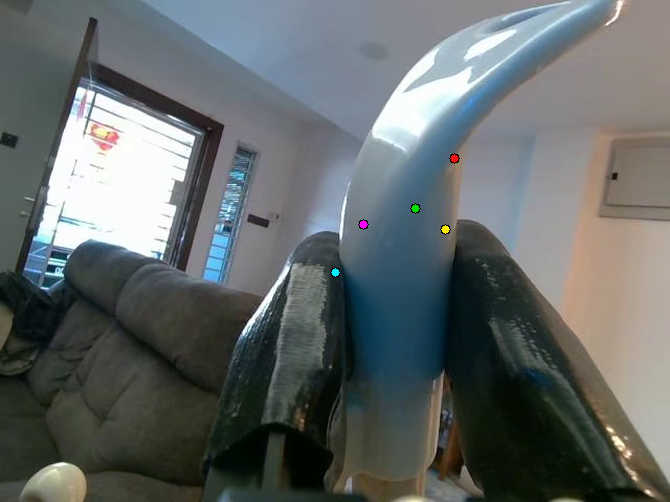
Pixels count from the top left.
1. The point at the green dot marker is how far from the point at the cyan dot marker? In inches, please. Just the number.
0.7
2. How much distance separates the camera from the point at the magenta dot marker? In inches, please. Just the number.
2.8
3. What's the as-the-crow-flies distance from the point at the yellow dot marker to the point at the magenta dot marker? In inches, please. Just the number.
0.5
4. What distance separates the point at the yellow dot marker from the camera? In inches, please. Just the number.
2.8
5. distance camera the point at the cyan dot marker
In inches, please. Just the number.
2.8
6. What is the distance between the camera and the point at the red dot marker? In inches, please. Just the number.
2.6
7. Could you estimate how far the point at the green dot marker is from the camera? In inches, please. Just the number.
2.6
